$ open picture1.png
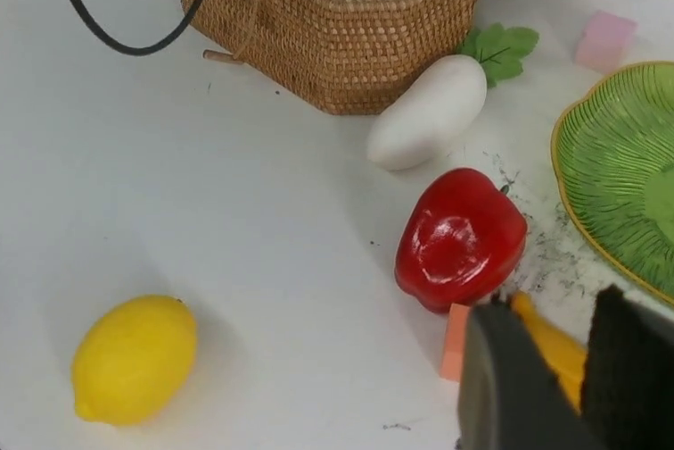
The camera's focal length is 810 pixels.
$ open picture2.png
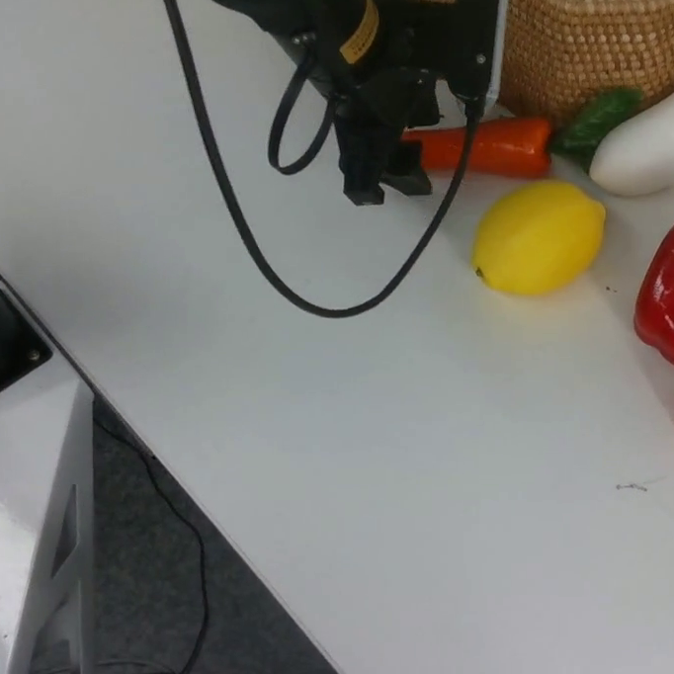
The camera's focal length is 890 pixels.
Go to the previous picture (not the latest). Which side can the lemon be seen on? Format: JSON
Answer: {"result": "left"}
